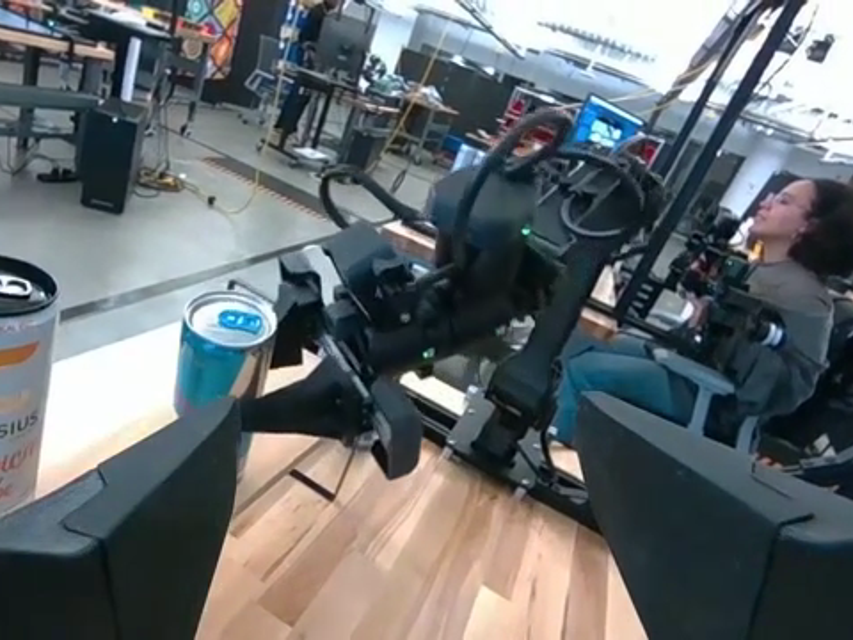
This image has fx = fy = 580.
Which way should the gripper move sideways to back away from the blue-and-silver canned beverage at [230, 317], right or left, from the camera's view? Right
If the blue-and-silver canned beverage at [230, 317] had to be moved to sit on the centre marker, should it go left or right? Right
